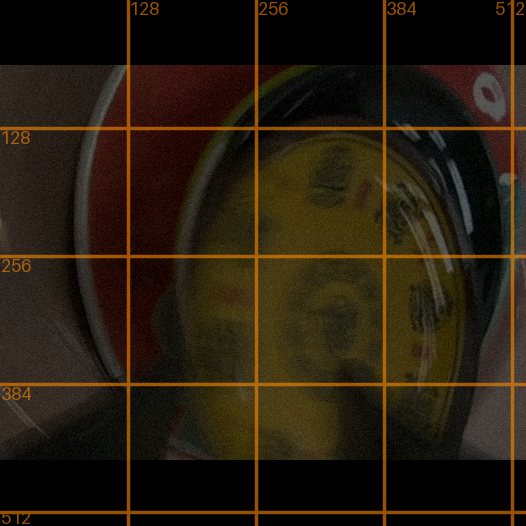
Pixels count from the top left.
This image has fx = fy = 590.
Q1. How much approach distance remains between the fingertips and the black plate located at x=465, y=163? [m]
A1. 0.106 meters

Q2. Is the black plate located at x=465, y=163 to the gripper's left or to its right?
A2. right

